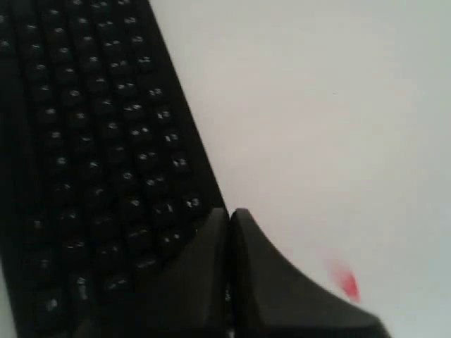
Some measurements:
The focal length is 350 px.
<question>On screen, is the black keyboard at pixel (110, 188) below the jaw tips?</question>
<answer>No</answer>
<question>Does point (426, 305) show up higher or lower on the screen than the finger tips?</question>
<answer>Lower</answer>
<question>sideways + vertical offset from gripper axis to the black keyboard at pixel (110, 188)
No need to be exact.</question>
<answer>7 cm left, then 3 cm down</answer>
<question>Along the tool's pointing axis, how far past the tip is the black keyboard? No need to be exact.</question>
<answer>Around 11 cm</answer>
